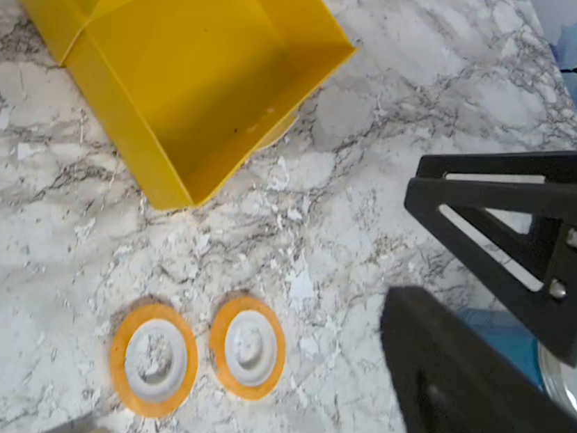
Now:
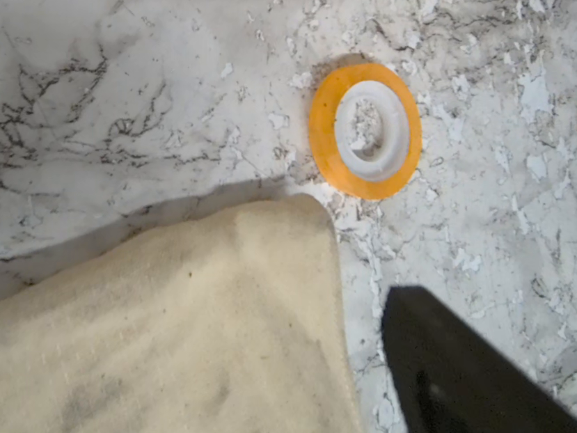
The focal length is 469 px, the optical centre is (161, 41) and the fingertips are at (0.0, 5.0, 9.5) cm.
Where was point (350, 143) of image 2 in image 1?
[145, 370]
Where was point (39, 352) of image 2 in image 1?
out of view
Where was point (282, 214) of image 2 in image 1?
out of view
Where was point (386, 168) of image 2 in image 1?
[172, 385]
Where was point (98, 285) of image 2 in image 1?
out of view
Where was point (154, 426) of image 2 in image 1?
out of view
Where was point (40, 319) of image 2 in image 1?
out of view
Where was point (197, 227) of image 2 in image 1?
out of view
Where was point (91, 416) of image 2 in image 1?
out of view
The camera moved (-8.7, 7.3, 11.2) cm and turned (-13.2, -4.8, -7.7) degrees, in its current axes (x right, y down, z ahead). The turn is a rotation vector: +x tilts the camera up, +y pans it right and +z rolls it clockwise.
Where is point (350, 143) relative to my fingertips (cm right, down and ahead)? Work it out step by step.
In image 1: (145, 370)
Lens distortion: small
Corrected for the turn = (145, 370) rotated by (13.2, 4.8, 7.7) degrees = (152, 227)
Shift in x = 152 − 350 = -198 px
Pixels from centre = 152 − 161 = -9 px
Depth = (focal length × move right − pixels from centre × move ahead) / shift = (469 × (-8.7) − (-9) × 11.2) / (-198) = (-4080.3 − (-100.8)) / (-198) = -3979.5 / (-198) = 20.1 cm
Right of the camera ≈ 8.1 cm
Down from the camera ≈ 4.1 cm
From the fingertips = (right, down, depth) − fingertips = (8.1, 4.1, 20.1) − (0.0, 5.0, 9.5) = (8.1, -0.9, 10.6) cm
Between the fingers? no
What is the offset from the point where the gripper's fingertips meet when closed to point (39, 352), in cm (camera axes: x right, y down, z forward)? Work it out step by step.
In image 1: out of view, so can't triangulate
Estimated depth ≈ 14.5 cm
Right of the camera ≈ -3.8 cm
Down from the camera ≈ 9.0 cm
From the fingertips = (right, down, depth) − fingertips = (-3.8, 9.0, 14.5) − (0.0, 5.0, 9.5) = (-3.8, 4.0, 5.0) cm
Between the fingers? no
